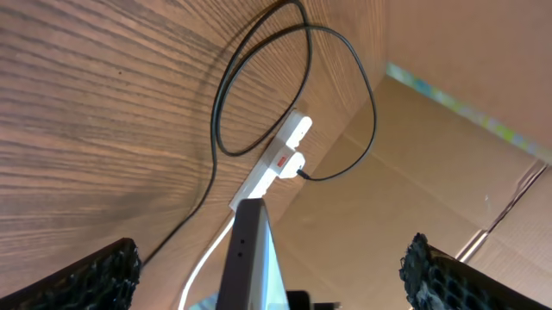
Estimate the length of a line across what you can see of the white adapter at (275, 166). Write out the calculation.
Physical size: about 5.9 cm
Edge pixels: (261, 157), (290, 176)
Apparent size = sqrt((290 - 261)^2 + (176 - 157)^2) = 35 px
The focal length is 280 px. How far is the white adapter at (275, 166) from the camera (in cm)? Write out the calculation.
Distance = focal length * physical size / apparent size = 280 * 5.9 / 35 = 47.2 cm
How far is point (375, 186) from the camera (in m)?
0.782
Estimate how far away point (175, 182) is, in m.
0.326
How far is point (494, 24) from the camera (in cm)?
40.7
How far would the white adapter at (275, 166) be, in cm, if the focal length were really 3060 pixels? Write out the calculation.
Distance = focal length * physical size / apparent size = 3060 * 5.9 / 35 = 515.8 cm
